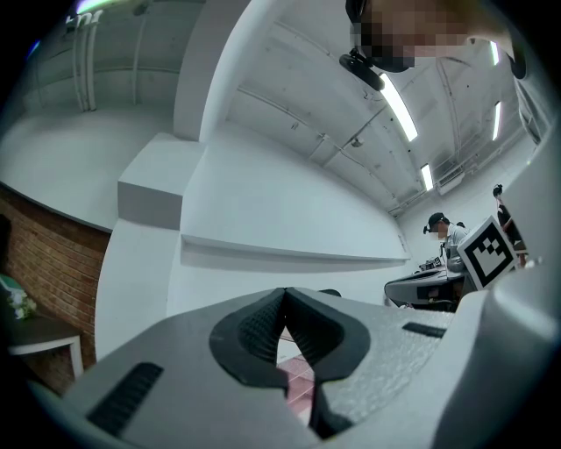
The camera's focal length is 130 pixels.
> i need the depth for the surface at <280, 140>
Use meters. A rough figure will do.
1.8 m.
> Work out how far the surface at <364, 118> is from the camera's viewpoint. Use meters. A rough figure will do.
1.6 m.
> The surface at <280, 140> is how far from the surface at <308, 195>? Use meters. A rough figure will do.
1.0 m.
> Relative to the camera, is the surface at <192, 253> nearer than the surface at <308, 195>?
Yes.
